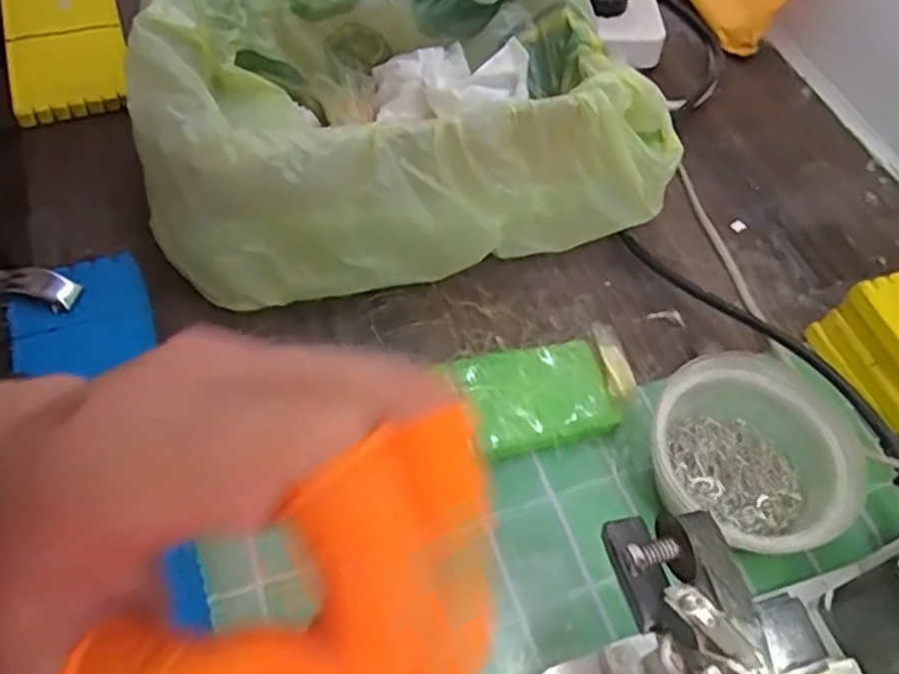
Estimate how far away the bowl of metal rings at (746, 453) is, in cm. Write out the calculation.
Opposite edges: (650, 453), (867, 453)
Actual span ≈ 11.1 cm
Span in pixels = 867 - 650 = 217 px
Focal length ≈ 760 px
Depth = focal length · actual span / span in pixels = 760 · 11.1 / 217 = 38.9 cm
